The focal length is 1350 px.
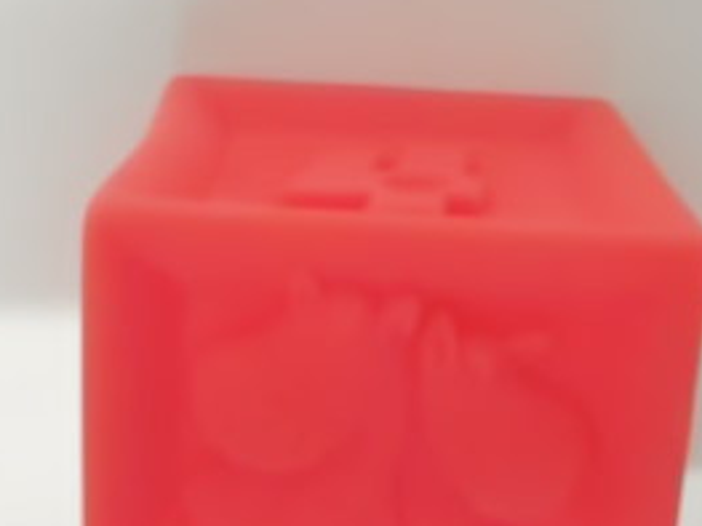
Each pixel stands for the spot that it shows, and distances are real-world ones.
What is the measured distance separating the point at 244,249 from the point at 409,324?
0.016m

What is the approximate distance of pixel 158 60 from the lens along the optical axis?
0.161 m

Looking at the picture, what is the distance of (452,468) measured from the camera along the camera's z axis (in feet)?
0.403

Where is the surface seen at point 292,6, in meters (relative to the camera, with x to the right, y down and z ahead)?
(-0.007, -0.030, 0.158)

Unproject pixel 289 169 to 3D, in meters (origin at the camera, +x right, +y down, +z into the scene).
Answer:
(-0.006, -0.009, 0.135)

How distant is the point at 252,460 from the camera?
0.401ft

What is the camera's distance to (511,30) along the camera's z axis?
158mm

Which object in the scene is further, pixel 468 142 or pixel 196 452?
pixel 468 142

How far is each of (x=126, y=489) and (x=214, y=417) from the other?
0.010 meters

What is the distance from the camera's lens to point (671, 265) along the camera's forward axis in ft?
0.379

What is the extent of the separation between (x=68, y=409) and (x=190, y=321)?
2.58 inches

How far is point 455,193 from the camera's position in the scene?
0.424 ft

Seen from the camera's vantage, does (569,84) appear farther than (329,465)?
Yes

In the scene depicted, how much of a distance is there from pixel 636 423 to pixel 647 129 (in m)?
0.051

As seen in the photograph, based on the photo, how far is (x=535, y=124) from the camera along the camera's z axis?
0.156m

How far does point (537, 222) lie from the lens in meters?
0.118

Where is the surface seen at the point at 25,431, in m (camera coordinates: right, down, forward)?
(-0.042, 0.022, 0.178)

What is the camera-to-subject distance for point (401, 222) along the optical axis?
117mm

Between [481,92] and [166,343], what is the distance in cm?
6.0
